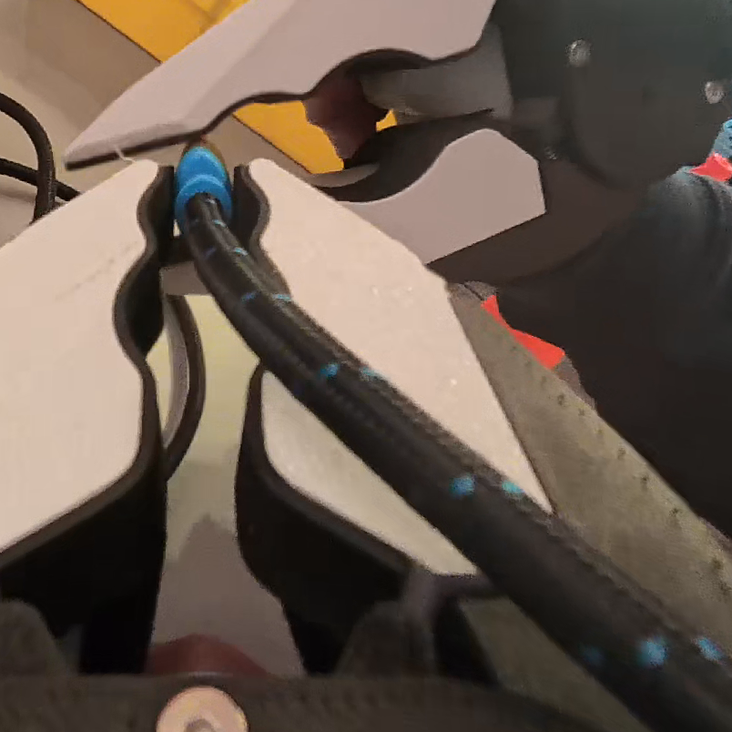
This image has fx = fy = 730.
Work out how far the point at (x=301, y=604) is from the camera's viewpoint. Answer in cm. Its depth is about 7.9 centimetres.
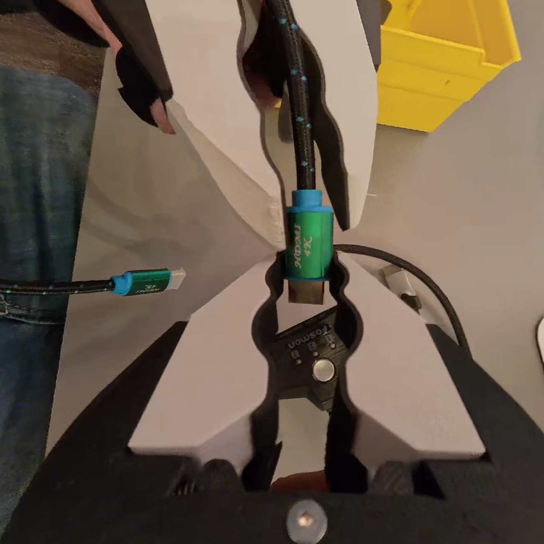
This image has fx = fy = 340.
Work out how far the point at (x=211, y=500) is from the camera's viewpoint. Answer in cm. Its depth is about 5.1 centimetres.
